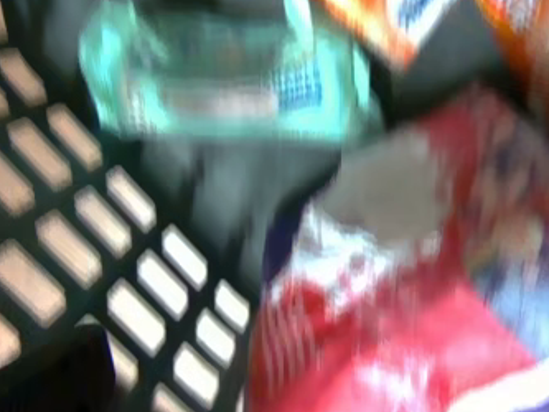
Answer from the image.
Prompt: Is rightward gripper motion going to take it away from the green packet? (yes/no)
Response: yes

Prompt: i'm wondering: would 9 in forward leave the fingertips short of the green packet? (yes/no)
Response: no

